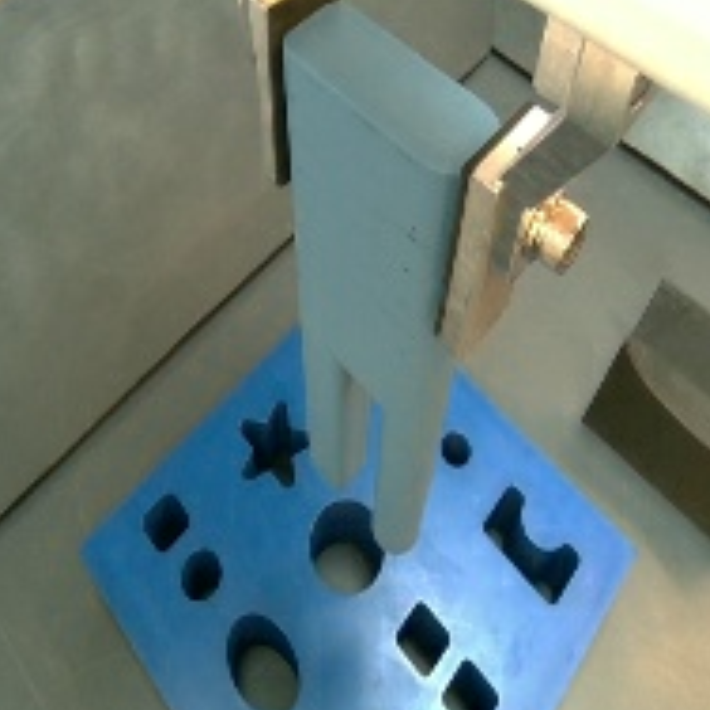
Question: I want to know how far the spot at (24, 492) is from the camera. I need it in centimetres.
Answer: 39.5

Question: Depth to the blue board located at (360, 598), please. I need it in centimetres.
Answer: 32.8

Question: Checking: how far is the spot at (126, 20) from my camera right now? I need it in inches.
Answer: 16.1

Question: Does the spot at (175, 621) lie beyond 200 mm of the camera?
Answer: yes

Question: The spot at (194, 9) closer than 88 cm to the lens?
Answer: yes

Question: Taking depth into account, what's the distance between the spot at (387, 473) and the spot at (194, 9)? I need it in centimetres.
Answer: 34.6

